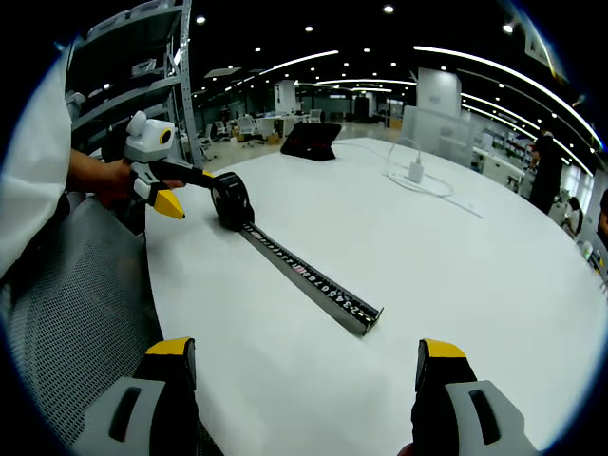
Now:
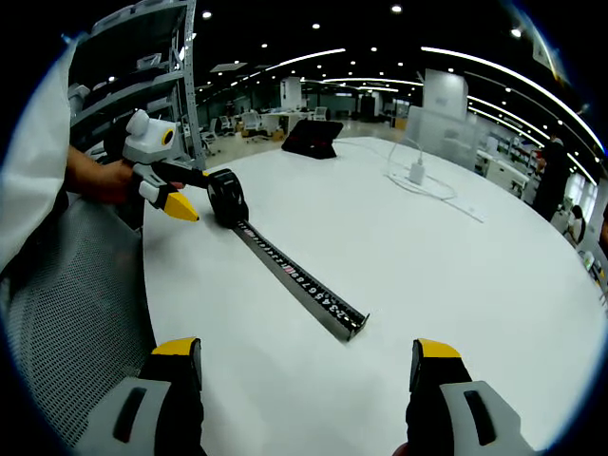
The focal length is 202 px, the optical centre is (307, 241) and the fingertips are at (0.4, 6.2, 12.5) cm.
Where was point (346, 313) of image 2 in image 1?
[360, 309]
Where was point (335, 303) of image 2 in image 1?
[349, 300]
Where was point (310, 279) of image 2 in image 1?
[322, 278]
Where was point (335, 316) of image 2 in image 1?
[350, 312]
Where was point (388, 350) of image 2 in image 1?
[390, 349]
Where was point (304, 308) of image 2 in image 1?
[317, 306]
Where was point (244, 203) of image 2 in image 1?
[249, 206]
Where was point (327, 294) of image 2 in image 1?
[340, 292]
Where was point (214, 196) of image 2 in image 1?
[219, 199]
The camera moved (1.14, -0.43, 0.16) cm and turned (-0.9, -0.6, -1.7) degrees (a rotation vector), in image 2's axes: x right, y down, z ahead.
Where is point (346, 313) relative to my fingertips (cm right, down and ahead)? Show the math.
In image 1: (360, 309)
Lens distortion: too large to triangulate
Depth ≈ 16.9 cm
Right of the camera ≈ 3.5 cm
Down from the camera ≈ 6.5 cm
From the fingertips = (right, down, depth) - fingertips = (3.5, 6.5, 16.9) - (0.4, 6.2, 12.5) = (3.1, 0.3, 4.4) cm
Between the fingers? no
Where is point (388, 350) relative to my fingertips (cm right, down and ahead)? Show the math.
In image 1: (390, 349)
Lens distortion: too large to triangulate
Depth ≈ 14.8 cm
Right of the camera ≈ 7.1 cm
Down from the camera ≈ 9.6 cm
From the fingertips = (right, down, depth) - fingertips = (7.1, 9.6, 14.8) - (0.4, 6.2, 12.5) = (6.7, 3.4, 2.3) cm
Between the fingers? no
